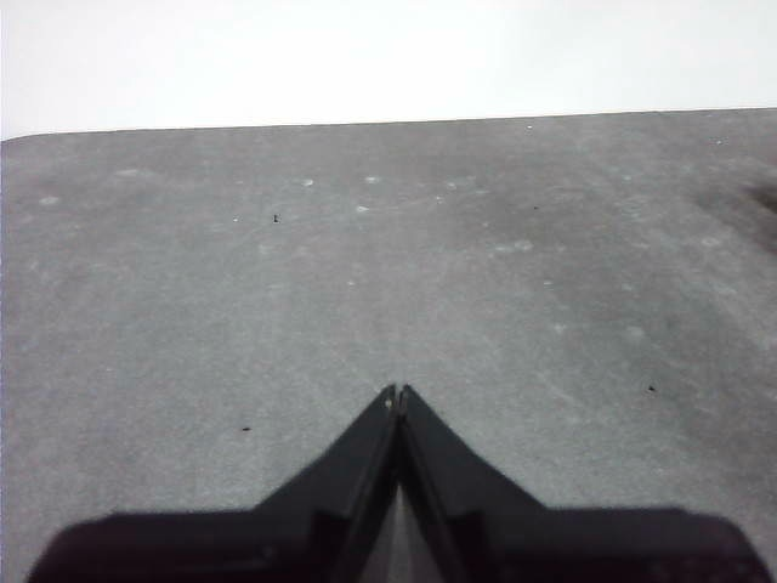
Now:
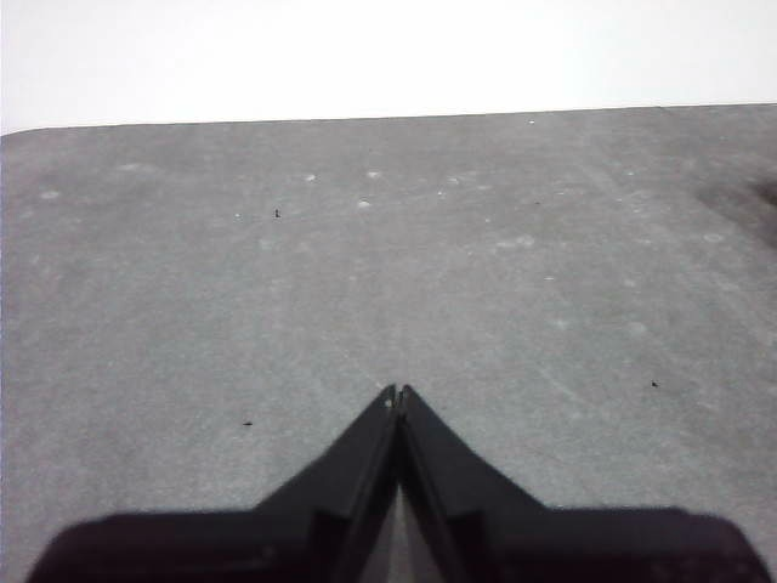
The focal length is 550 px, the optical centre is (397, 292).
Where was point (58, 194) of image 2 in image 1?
[57, 200]
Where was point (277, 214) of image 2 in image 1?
[276, 219]
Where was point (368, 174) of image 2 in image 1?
[366, 179]
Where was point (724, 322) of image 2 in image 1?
[721, 326]
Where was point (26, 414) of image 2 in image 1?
[24, 420]
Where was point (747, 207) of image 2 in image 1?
[744, 211]
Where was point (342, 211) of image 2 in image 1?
[341, 216]
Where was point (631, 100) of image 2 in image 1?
[629, 105]
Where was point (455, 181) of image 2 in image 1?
[454, 186]
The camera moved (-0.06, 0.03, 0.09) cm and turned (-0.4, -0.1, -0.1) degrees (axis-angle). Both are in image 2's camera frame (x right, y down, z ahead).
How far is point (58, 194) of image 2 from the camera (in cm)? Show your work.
In image 1: (57, 200)
Lens distortion: small
Without the rotation = (57, 200) rotated by (0.4, 0.1, 0.1) degrees = (58, 196)
Parallax in y = 196 - 194 = 2 px, too small to triangulate
Depth ~ 50.0 cm
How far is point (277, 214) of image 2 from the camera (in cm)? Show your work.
In image 1: (276, 219)
Lens distortion: small
Without the rotation = (276, 219) rotated by (0.4, 0.1, 0.1) degrees = (277, 215)
Parallax in y = 215 - 214 = 1 px, too small to triangulate
Depth ~ 47.6 cm
